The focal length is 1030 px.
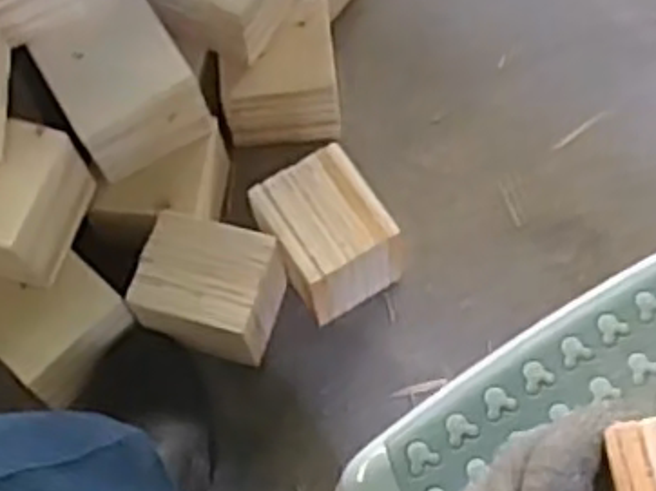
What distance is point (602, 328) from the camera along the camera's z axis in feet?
1.695

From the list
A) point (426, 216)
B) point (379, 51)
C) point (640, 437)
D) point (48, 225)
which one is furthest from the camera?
point (379, 51)

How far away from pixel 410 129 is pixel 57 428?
45.2cm

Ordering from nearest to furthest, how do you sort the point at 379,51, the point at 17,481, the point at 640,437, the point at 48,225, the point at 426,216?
the point at 640,437 < the point at 17,481 < the point at 48,225 < the point at 426,216 < the point at 379,51

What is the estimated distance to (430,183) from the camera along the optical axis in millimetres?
900

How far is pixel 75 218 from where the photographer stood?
31.74 inches

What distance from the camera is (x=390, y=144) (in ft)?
3.037

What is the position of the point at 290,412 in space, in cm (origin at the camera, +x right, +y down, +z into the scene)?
(-3.0, 13.3, 81.3)

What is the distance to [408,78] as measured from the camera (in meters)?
0.954

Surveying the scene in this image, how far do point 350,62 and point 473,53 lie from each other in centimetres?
11.5

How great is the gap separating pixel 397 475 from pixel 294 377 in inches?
13.47

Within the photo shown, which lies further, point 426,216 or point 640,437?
point 426,216

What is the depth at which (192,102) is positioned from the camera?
81.2cm

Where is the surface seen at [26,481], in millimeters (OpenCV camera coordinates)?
(-158, 124, 540)

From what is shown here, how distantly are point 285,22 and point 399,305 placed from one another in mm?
254

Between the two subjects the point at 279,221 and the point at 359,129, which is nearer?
the point at 279,221

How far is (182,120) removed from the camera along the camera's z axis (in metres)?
0.816

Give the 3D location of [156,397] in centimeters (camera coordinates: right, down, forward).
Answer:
(-13.7, 12.2, 82.3)

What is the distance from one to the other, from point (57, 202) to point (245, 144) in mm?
203

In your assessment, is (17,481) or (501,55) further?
(501,55)

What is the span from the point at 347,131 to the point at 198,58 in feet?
0.476

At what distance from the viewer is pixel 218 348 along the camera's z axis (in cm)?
79.3

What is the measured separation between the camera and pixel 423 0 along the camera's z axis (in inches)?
38.96
